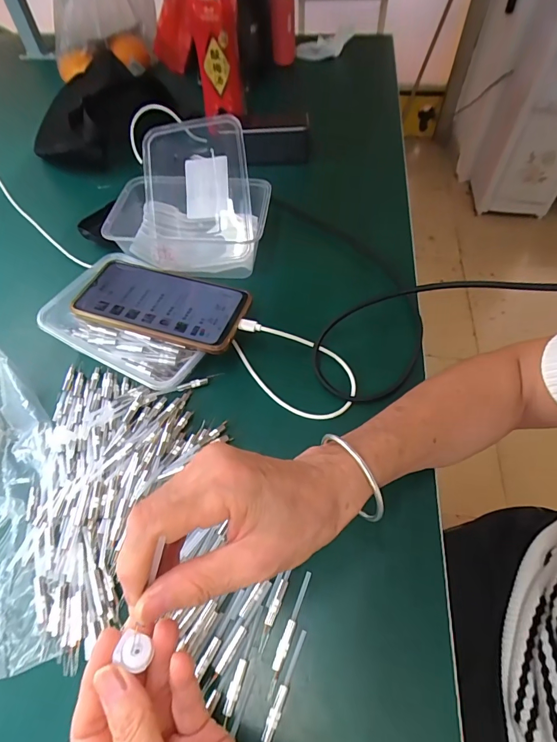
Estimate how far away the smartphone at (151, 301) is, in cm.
38.7
